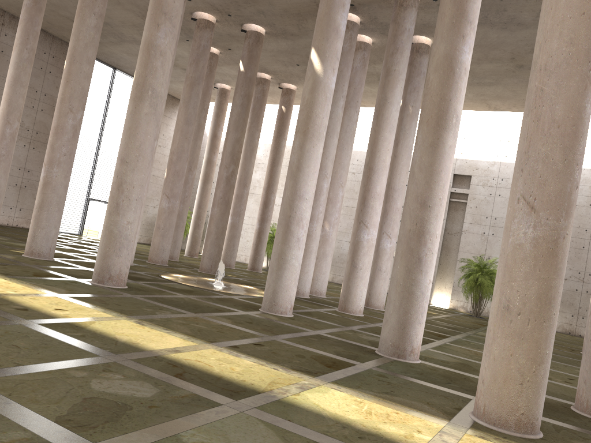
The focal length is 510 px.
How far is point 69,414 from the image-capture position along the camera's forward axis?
4304 mm

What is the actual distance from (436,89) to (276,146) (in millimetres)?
18652

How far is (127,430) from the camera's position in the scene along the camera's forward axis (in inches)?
165

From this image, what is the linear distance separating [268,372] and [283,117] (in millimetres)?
22690

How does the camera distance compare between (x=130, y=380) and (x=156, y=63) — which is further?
(x=156, y=63)

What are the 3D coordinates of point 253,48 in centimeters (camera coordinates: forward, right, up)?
(2135, -177, 721)

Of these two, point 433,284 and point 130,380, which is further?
point 433,284

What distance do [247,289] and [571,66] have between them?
12.9 meters

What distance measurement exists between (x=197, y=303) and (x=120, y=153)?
4037 millimetres

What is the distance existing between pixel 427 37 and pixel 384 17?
2.08 meters

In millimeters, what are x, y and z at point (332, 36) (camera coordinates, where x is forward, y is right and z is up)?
(12982, 944, 4692)

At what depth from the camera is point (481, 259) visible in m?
27.2

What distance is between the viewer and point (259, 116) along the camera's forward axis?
27.3 metres

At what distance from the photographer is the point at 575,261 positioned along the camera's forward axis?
2510 cm

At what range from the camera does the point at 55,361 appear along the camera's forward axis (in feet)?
18.5

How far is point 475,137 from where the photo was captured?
28176 mm

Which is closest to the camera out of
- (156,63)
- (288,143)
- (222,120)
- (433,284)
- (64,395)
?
(64,395)

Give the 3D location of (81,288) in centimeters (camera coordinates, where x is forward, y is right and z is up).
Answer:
(1108, -463, -144)

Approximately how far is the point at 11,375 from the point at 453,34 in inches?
364

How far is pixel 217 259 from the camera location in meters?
21.0

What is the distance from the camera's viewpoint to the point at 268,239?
30.4 metres

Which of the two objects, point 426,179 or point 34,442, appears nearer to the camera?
point 34,442

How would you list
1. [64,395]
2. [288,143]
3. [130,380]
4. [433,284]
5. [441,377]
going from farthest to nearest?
[288,143], [433,284], [441,377], [130,380], [64,395]
